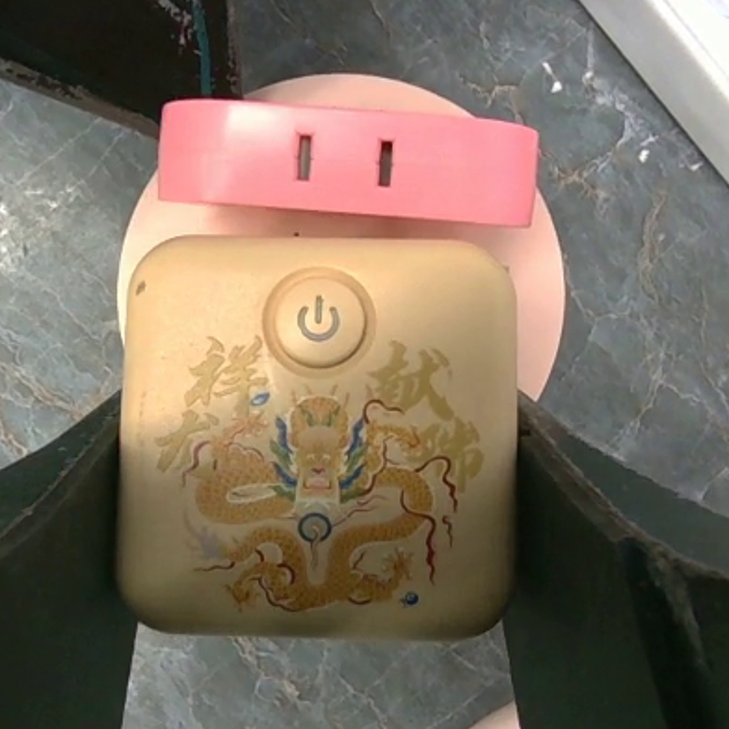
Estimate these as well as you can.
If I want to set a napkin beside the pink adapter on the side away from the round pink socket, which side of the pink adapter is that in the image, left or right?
Left
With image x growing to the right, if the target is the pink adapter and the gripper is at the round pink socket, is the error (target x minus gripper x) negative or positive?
Negative
